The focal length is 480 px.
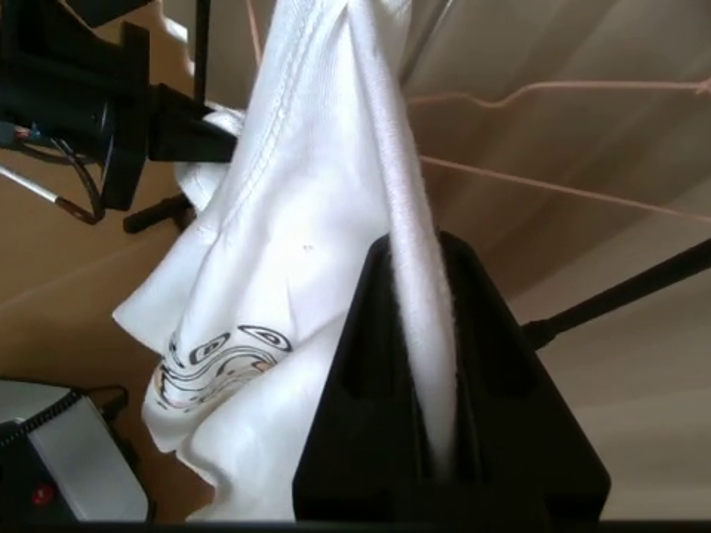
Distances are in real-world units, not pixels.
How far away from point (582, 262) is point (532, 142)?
199 millimetres

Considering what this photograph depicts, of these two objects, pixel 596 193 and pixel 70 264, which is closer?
pixel 596 193

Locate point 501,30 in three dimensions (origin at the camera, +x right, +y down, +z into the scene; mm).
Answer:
(183, -298, 585)

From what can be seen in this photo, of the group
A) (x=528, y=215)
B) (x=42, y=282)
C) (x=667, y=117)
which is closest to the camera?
(x=667, y=117)

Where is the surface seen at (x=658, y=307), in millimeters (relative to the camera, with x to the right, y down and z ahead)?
(432, 58, 650)

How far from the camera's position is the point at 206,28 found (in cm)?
108.7

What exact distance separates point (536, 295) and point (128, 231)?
94.9cm

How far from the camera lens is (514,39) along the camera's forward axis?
1.909 feet

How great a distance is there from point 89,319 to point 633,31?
3.714ft

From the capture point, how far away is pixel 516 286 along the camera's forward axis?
0.85 metres

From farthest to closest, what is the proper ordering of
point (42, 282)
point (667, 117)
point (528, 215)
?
1. point (42, 282)
2. point (528, 215)
3. point (667, 117)

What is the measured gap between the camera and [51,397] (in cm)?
83.1

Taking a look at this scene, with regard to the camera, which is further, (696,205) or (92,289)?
(92,289)

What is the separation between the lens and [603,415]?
0.89 metres

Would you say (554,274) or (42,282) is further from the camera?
(42,282)

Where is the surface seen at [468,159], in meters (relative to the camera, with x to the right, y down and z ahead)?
(0.185, -0.177, 0.773)

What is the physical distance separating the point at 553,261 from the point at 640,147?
9.65 inches

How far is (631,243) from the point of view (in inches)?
24.32

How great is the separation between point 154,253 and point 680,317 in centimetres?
109.9

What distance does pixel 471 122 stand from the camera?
0.72 metres

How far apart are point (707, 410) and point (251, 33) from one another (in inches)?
43.62

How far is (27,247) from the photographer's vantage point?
3.573 feet

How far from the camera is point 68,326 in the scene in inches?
41.82
